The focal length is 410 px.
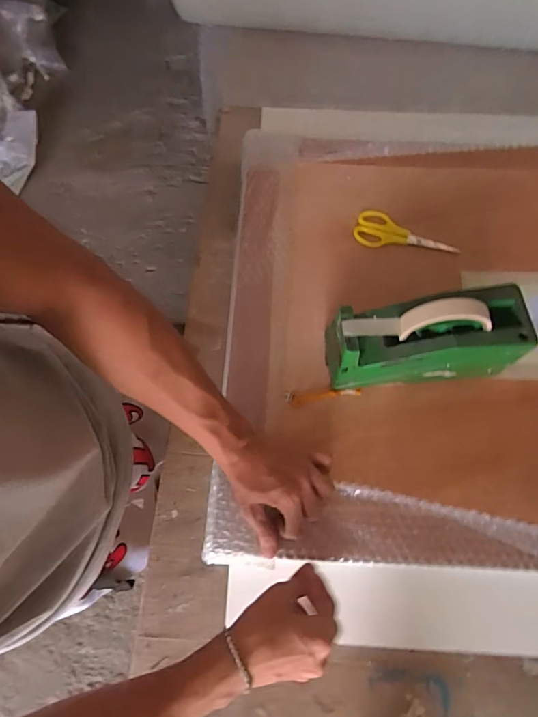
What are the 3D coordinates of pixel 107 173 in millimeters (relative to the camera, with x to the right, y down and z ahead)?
(-699, -799, 1794)

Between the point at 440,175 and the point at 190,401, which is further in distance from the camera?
the point at 440,175

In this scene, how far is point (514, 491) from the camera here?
0.471 metres

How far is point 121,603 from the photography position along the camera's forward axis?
117.7cm

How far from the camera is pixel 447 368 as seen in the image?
0.461 m

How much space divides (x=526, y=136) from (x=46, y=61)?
2.168 metres

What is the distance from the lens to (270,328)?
0.559 m

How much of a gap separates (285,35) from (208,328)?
0.577 m

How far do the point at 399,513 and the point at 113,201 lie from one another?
174.3 cm

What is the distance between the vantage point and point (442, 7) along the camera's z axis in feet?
2.169

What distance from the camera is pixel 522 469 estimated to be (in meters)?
0.481

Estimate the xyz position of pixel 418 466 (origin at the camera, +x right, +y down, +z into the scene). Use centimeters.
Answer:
(17.2, 12.3, 47.5)

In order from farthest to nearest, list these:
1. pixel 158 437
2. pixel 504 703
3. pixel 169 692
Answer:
pixel 158 437
pixel 504 703
pixel 169 692

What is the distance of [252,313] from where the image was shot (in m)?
0.573

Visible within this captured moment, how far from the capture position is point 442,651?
1.464 feet

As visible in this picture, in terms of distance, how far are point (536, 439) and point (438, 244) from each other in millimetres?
281

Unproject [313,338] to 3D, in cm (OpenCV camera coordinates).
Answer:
(5.8, -2.6, 53.3)

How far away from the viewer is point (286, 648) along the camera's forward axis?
13.44 inches

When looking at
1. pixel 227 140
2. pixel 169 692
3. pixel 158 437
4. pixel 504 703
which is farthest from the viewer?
pixel 227 140

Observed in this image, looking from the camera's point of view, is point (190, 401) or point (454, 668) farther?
point (454, 668)

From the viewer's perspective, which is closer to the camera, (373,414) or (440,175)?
(373,414)

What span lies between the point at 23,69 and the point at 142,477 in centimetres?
232.5

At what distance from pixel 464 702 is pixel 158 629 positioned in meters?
0.332
